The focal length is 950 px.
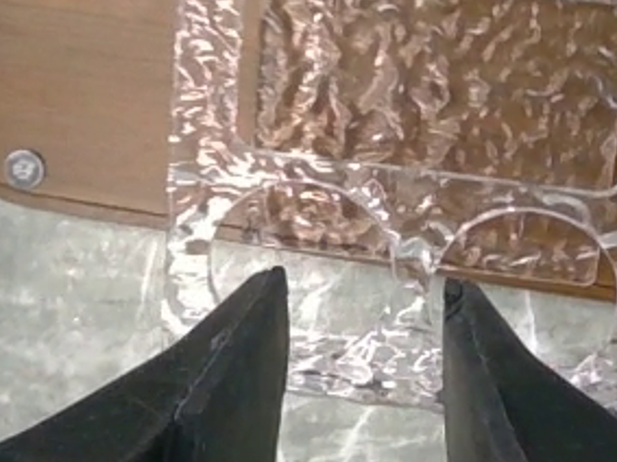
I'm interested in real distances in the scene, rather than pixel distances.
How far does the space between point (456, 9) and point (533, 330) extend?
15.1cm

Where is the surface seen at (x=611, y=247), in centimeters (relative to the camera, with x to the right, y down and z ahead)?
(5.9, 0.3, 18.0)

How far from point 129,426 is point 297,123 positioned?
0.335 feet

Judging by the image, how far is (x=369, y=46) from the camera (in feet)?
0.581

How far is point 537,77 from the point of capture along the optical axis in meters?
0.174

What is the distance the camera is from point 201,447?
89 millimetres

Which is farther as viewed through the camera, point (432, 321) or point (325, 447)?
point (325, 447)

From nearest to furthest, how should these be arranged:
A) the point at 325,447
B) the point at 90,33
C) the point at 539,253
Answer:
1. the point at 539,253
2. the point at 90,33
3. the point at 325,447

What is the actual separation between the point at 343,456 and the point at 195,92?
0.178 metres

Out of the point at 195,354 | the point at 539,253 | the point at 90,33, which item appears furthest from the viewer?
the point at 90,33

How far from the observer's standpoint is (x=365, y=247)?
0.187 m

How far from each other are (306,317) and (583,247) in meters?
0.056

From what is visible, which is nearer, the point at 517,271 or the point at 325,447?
the point at 517,271

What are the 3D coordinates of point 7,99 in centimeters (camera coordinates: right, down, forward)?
(-8.5, -3.8, 27.7)

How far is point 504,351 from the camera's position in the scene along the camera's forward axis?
0.107 m

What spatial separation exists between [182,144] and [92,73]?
9.7 cm

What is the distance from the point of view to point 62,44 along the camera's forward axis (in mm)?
270

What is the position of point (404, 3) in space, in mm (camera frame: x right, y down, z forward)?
(18, -43, 174)

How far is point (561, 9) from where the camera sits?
6.72 inches

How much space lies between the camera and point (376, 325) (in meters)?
0.187

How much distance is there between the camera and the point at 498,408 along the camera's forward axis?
0.297ft

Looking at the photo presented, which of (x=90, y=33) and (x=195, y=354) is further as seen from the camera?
(x=90, y=33)

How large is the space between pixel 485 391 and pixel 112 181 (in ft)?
0.655
